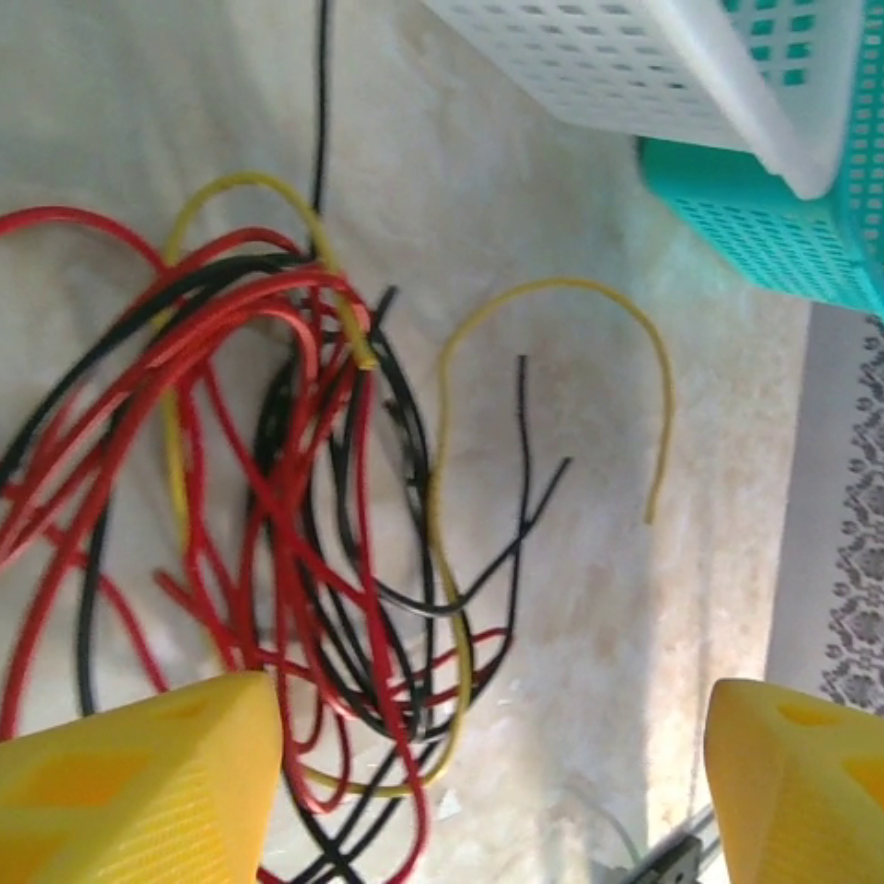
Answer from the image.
Relative to the gripper, how far over to the left or right is the white basket at pixel (739, 74) (centimeters)? Just the number. Positive means right.
6.2

Relative to where the hand is now, is the teal basket at pixel (849, 247) left or right?
right

How far above or below the gripper's pointing line does the teal basket at pixel (849, 247) sit in the in-hand camera (centimeters)? Just the number. Count up as positive.
1.3

Hand frame: the white basket at pixel (739, 74)'s up/down offset from the tool axis (centimeters)? Just the number. Count up as positive.
7.7

